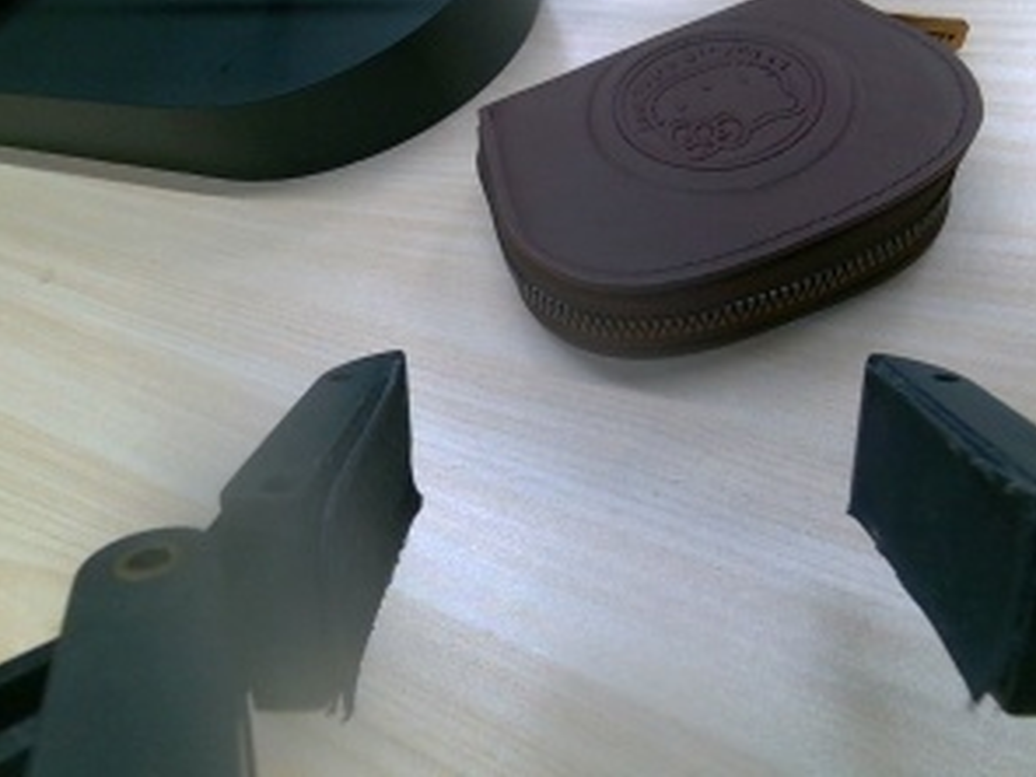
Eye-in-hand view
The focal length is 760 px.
Could you tell me the width of the brown pouch (mm)?
approximately 108 mm
I'm trying to figure out if the black oval tray or the brown pouch is closer to the camera. Which?
the brown pouch
Give the 3D distance separating the brown pouch at [719, 173] and the black oval tray at [243, 57]. In mm, please.
approximately 212 mm
